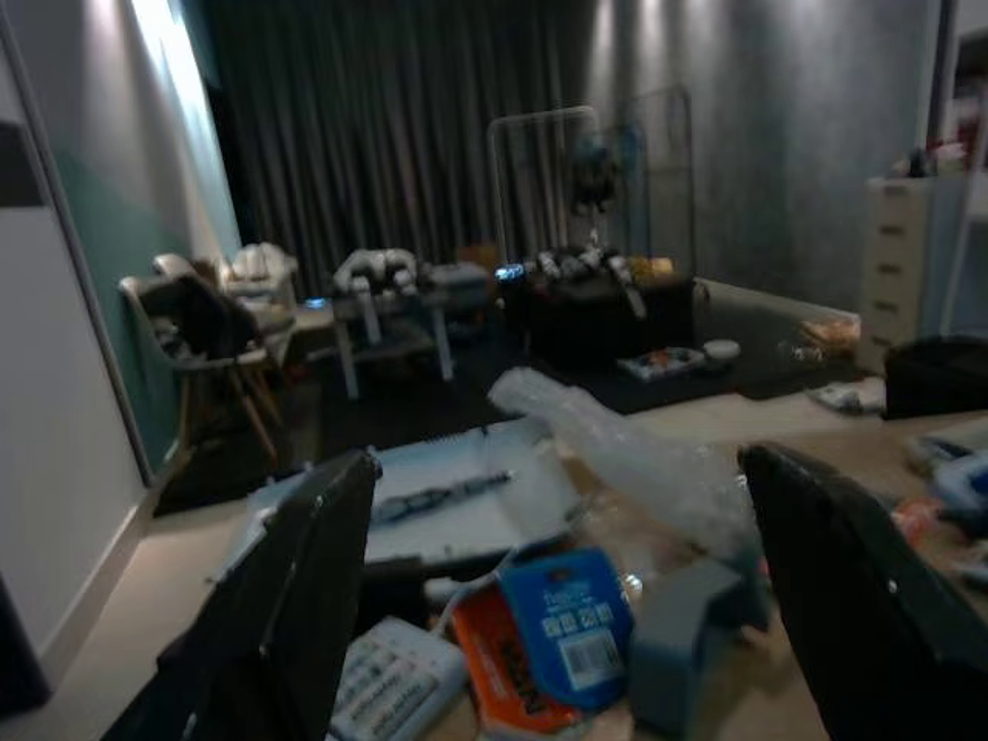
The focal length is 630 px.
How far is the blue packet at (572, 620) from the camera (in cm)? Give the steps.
Real size: about 8.4 cm
Edge pixels: (551, 558), (603, 707)
Size in the image = sqrt((603 - 551)^2 + (707 - 558)^2) = 158 px
Distance = focal length * real size / size in the image = 630 * 8.4 / 158 = 33.5 cm
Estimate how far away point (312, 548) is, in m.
0.080
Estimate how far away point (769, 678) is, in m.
0.341
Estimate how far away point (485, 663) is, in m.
0.359
